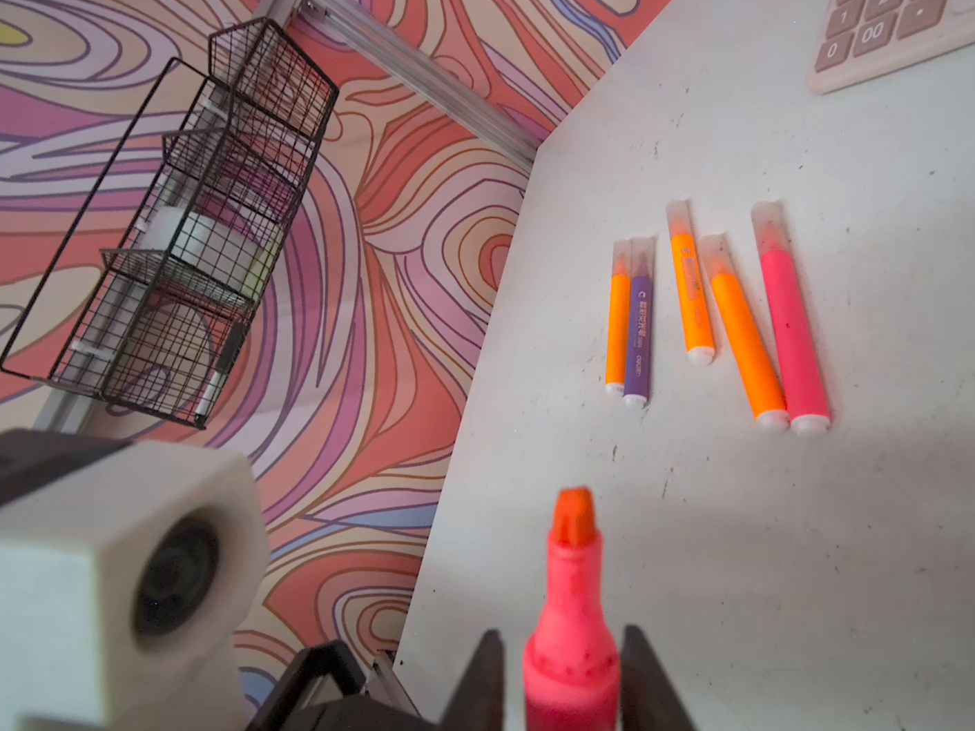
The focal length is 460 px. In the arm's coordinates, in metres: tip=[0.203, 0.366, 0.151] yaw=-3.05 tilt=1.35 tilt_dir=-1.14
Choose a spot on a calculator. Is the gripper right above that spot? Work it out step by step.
Calculator: pixel (895, 19)
Spot straight below the gripper: (548, 652)
Offset right in the picture ≈ 0.131 m
Offset up in the picture ≈ 0.250 m
Picture right, in the arm's axes = (cos(yaw), sin(yaw)) = (cos(-3.05), sin(-3.05)) = (-0.996, -0.091)
Picture up, in the arm's axes = (-sin(yaw), cos(yaw)) = (0.091, -0.996)
Move = offset right × picture right + offset up × picture up = 0.131 × (-0.996, -0.091) + 0.250 × (0.091, -0.996) = (-0.108, -0.261) m
Goal = tip + move = (0.203, 0.366) + (-0.108, -0.261) = (0.095, 0.105) m
Distance to move = √((-0.108)² + (-0.261)²) = 0.282 m
Lined up (within 0.02 m)? 0.282 ≥ 0.02, so no
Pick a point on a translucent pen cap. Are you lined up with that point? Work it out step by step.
Translucent pen cap: pixel (766, 215)
Spot straight below the gripper: (548, 652)
Offset right in the picture ≈ 0.040 m
Offset up in the picture ≈ 0.222 m
Picture right, in the arm's axes = (cos(yaw), sin(yaw)) = (cos(-3.05), sin(-3.05)) = (-0.996, -0.091)
Picture up, in the arm's axes = (-sin(yaw), cos(yaw)) = (0.091, -0.996)
Move = offset right × picture right + offset up × picture up = 0.040 × (-0.996, -0.091) + 0.222 × (0.091, -0.996) = (-0.020, -0.225) m
Goal = tip + move = (0.203, 0.366) + (-0.020, -0.225) = (0.183, 0.141) m
Distance to move = √((-0.020)² + (-0.225)²) = 0.226 m
Lined up (within 0.02 m)? 0.226 ≥ 0.02, so no
